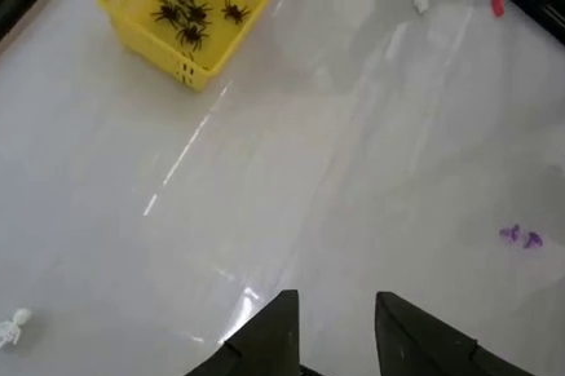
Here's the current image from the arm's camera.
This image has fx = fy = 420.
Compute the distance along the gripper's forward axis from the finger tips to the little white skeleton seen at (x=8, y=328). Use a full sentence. Only counting the approach direction, the little white skeleton seen at (x=8, y=328) is forward of the fingertip plane by 17.6 cm.
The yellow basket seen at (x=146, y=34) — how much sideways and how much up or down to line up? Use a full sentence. For a straight-on approach to the yellow basket seen at (x=146, y=34), shift the end effector 14.3 cm to the left and 9.7 cm up.
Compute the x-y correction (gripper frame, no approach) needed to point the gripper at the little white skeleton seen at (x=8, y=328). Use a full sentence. In the gripper's own frame, pointing the fingers straight at the little white skeleton seen at (x=8, y=328) calls for a shift of 23.4 cm to the left and 11.8 cm down.
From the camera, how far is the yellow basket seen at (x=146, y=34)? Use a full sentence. The scene depth at the yellow basket seen at (x=146, y=34) is 35.4 cm.
